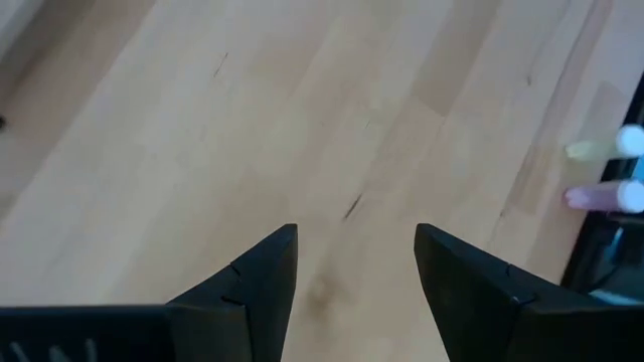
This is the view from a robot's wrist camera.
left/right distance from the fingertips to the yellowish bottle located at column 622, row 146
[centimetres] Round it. 25 right
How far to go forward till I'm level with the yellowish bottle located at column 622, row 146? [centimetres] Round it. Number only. 18
